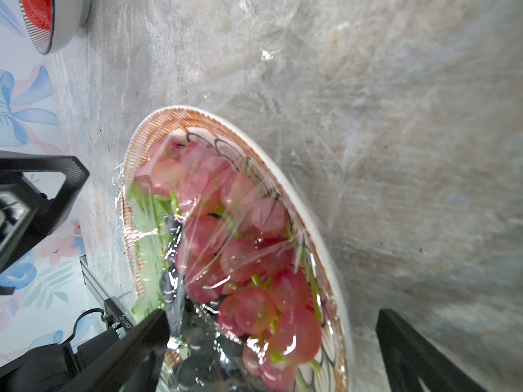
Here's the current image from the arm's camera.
Does dragging the plate at (167, 116) rightward take it away from the middle of the image?
no
Is the right half of the image free of the part of the plate at (167, 116)?
yes
